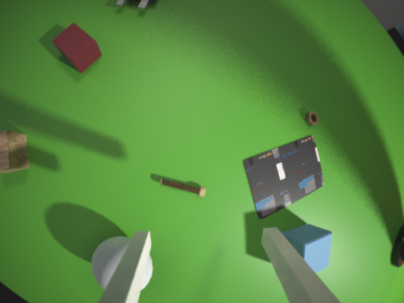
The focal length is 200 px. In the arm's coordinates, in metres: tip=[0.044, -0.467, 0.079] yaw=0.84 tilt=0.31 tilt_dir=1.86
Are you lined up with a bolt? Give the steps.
Bolt: pixel (184, 187)
Going straight down, the gripper lands at: (188, 213)
Offset right in the image ≈ -0.004 m
Offset up in the image ≈ 0.021 m
Image right, in the arm's axes = (cos(yaw), sin(yaw)) = (cos(0.84), sin(0.84)) = (0.667, 0.745)
Image up, in the arm's axes = (-sin(yaw), cos(yaw)) = (-0.745, 0.667)
Move = offset right · image right + offset up · image up = -0.004 · (0.667, 0.745) + 0.021 · (-0.745, 0.667) = (-0.018, 0.011) m
Goal = tip + move = (0.044, -0.467) + (-0.018, 0.011) = (0.026, -0.456) m
Distance to move = √((-0.018)² + 0.011²) = 0.021 m
Lined up (within 0.02 m)? 0.021 ≥ 0.02, so no
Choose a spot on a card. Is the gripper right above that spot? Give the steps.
Card: pixel (284, 175)
Going straight down, the gripper lands at: (188, 213)
Offset right in the image ≈ 0.087 m
Offset up in the image ≈ 0.028 m
Image right, in the arm's axes = (cos(yaw), sin(yaw)) = (cos(0.84), sin(0.84)) = (0.667, 0.745)
Image up, in the arm's axes = (-sin(yaw), cos(yaw)) = (-0.745, 0.667)
Move = offset right · image right + offset up · image up = 0.087 · (0.667, 0.745) + 0.028 · (-0.745, 0.667) = (0.037, 0.083) m
Goal = tip + move = (0.044, -0.467) + (0.037, 0.083) = (0.081, -0.384) m
Distance to move = √(0.037² + 0.083²) = 0.091 m
Lined up (within 0.02 m)? 0.091 ≥ 0.02, so no
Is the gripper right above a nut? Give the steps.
Nut: pixel (313, 118)
Going straight down, the gripper lands at: (188, 213)
Offset right in the image ≈ 0.127 m
Offset up in the image ≈ 0.083 m
Image right, in the arm's axes = (cos(yaw), sin(yaw)) = (cos(0.84), sin(0.84)) = (0.667, 0.745)
Image up, in the arm's axes = (-sin(yaw), cos(yaw)) = (-0.745, 0.667)
Move = offset right · image right + offset up · image up = 0.127 · (0.667, 0.745) + 0.083 · (-0.745, 0.667) = (0.023, 0.150) m
Goal = tip + move = (0.044, -0.467) + (0.023, 0.150) = (0.067, -0.317) m
Distance to move = √(0.023² + 0.150²) = 0.152 m
Lined up (within 0.02 m)? 0.152 ≥ 0.02, so no
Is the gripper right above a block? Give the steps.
Block: pixel (77, 47)
Going straight down, the gripper lands at: (188, 213)
Offset right in the image ≈ -0.088 m
Offset up in the image ≈ 0.125 m
Image right, in the arm's axes = (cos(yaw), sin(yaw)) = (cos(0.84), sin(0.84)) = (0.667, 0.745)
Image up, in the arm's axes = (-sin(yaw), cos(yaw)) = (-0.745, 0.667)
Move = offset right · image right + offset up · image up = -0.088 · (0.667, 0.745) + 0.125 · (-0.745, 0.667) = (-0.152, 0.018) m
Goal = tip + move = (0.044, -0.467) + (-0.152, 0.018) = (-0.108, -0.449) m
Distance to move = √((-0.152)² + 0.018²) = 0.153 m
Lined up (within 0.02 m)? 0.153 ≥ 0.02, so no
